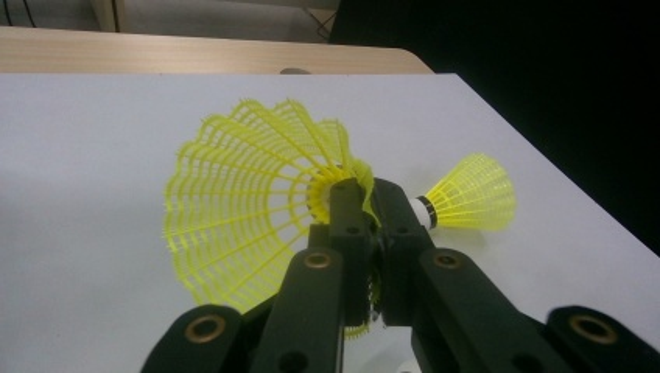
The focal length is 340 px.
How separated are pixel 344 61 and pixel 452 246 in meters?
0.307

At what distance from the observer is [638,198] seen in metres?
0.555

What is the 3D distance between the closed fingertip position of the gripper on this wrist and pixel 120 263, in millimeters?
145

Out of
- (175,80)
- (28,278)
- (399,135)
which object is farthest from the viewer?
(399,135)

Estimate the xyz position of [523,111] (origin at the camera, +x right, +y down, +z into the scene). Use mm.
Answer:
(402, -158, 699)

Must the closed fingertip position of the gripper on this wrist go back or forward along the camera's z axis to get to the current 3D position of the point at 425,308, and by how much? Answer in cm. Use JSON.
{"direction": "back", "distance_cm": 4.5}

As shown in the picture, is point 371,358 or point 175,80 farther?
point 175,80

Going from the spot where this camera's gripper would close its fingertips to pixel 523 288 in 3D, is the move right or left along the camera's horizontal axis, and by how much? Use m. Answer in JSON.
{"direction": "right", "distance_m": 0.142}

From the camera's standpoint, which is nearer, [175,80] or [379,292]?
[379,292]

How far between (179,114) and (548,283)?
0.330 m

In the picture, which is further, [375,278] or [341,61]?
[341,61]

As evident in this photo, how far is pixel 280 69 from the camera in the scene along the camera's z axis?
1.317 ft

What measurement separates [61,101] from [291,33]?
5.734 ft

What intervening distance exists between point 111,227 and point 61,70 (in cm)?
18.8

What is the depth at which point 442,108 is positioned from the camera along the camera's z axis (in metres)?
0.421

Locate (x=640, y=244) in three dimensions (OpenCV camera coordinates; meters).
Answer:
(0.330, 0.062, 0.357)

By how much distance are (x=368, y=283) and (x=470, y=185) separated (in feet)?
0.668

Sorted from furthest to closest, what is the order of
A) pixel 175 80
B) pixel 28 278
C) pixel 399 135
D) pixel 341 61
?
pixel 341 61
pixel 399 135
pixel 175 80
pixel 28 278

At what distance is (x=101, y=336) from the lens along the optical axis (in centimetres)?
15.8

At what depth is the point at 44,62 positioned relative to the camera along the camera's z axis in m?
0.287

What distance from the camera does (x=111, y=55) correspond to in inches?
12.68

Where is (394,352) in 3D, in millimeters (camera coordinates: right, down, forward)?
(38, 97, 198)

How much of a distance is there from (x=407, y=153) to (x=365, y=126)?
49 millimetres

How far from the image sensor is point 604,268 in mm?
312

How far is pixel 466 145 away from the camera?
380 millimetres

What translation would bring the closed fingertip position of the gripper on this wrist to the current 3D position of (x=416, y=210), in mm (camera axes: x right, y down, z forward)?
(53, 10, 132)

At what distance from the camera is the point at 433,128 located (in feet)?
1.252
